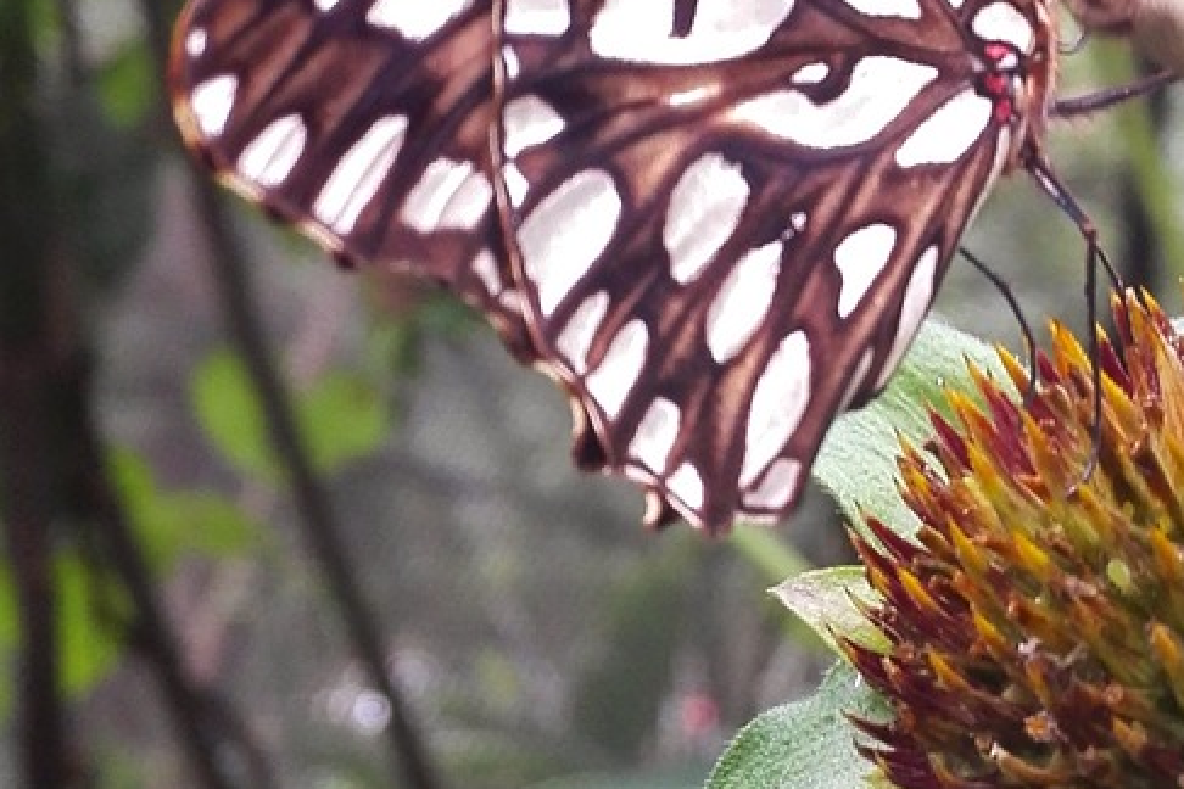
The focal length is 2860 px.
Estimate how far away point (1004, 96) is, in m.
0.14
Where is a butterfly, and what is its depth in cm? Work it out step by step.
Pixel: (649, 135)
Edges: (174, 108), (1043, 144)
Size in pixels = sqrt((1043 - 174)^2 + (144 - 108)^2) = 870 px
Actual size: about 4.3 cm
Depth = focal length * actual size / size in pixels = 2860 * 4.3 / 870 = 14.1 cm
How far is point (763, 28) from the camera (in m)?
0.14
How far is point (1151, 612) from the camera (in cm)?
11.2
